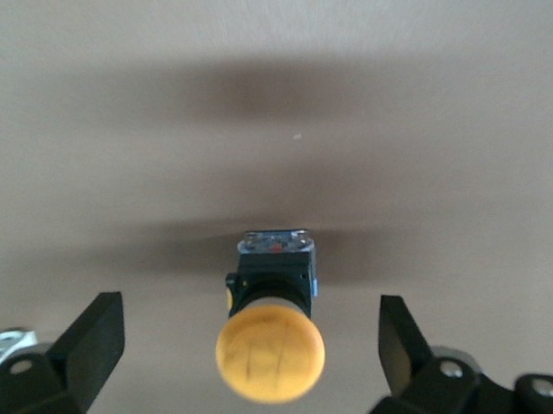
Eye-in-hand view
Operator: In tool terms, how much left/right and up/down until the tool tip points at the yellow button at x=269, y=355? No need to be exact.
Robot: 1 cm to the right, 1 cm down
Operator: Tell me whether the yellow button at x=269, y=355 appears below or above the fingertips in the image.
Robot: below
